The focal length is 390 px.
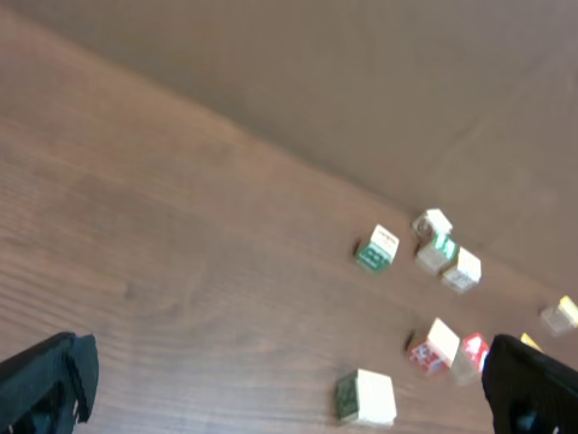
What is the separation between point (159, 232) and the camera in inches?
12.68

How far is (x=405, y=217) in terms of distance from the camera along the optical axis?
1.676ft

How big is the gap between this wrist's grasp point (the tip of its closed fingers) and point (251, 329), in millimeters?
218

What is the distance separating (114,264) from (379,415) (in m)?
0.22

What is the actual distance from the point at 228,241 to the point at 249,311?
6.9 centimetres

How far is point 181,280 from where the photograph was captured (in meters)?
0.30

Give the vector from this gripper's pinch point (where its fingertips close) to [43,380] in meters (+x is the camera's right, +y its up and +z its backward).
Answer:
(-0.048, 0.000, 0.015)

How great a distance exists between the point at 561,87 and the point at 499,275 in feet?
0.81

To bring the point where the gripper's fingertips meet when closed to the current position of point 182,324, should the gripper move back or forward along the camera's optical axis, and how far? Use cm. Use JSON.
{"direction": "forward", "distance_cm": 18.6}

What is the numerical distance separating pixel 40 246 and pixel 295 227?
22.7cm

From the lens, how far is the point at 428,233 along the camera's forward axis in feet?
1.58

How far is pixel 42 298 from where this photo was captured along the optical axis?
247mm

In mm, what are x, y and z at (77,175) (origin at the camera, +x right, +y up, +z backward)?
(-176, 35, -319)

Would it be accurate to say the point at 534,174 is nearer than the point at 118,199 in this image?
No

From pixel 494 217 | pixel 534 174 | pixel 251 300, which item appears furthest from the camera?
pixel 494 217

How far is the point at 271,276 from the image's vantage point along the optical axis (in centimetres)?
34.8

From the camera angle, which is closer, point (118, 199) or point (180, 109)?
point (118, 199)

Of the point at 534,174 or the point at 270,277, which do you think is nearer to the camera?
the point at 270,277

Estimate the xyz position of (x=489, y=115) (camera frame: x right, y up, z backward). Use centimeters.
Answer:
(21.7, 11.0, -42.8)

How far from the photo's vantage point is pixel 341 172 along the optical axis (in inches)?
20.05

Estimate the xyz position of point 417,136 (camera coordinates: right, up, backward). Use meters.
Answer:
(0.149, 0.093, -0.460)

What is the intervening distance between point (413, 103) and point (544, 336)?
1.090 ft

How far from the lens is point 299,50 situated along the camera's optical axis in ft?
1.37

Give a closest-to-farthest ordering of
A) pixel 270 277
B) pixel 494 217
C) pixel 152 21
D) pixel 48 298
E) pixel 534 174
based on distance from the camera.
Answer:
pixel 48 298, pixel 270 277, pixel 152 21, pixel 534 174, pixel 494 217

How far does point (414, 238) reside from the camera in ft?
1.61

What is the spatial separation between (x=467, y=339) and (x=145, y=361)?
287 millimetres

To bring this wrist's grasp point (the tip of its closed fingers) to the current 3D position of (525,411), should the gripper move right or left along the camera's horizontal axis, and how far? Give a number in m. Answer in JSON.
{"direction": "right", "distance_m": 0.048}
